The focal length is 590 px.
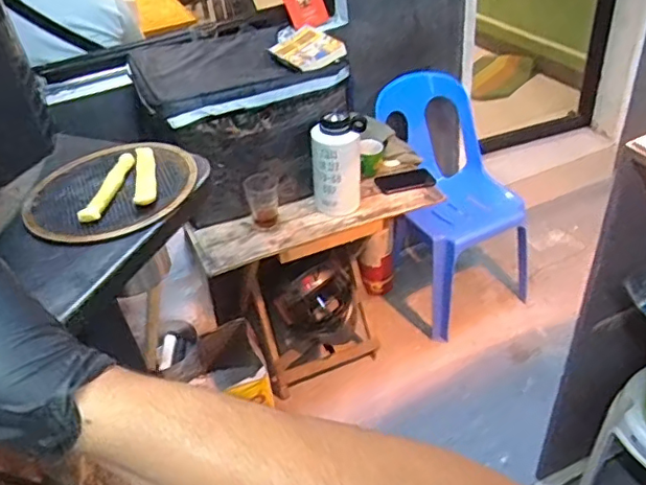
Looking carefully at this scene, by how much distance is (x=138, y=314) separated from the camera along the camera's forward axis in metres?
1.48

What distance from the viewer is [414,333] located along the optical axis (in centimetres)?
211.6

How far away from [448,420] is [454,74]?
3.830 feet

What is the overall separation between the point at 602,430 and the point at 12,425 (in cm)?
152.7

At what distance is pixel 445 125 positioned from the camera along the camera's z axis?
2.18 metres

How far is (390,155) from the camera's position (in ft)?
5.81

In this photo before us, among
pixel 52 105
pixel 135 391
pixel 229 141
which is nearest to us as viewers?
pixel 135 391

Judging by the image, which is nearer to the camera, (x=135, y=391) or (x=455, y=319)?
(x=135, y=391)

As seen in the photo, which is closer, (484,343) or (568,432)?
(568,432)

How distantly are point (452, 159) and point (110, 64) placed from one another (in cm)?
125.0

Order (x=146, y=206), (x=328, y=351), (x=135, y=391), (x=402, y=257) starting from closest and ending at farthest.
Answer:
(x=135, y=391)
(x=146, y=206)
(x=328, y=351)
(x=402, y=257)

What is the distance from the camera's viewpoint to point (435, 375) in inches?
82.51

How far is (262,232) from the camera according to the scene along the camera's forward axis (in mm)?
1528

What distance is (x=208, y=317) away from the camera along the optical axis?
1.80 m

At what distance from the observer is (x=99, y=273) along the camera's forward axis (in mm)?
720

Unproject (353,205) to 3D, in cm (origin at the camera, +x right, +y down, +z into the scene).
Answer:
(8.1, -9.7, 154.6)

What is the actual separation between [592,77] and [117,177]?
2.35m

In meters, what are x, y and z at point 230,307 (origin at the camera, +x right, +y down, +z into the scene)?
(-0.318, 0.225, 2.030)

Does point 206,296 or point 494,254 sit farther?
point 494,254

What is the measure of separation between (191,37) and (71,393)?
161.0 centimetres

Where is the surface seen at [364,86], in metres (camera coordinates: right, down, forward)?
(0.132, -0.499, 1.884)

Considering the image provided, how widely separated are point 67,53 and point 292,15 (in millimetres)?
663

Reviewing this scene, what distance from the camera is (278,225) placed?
1.54 meters
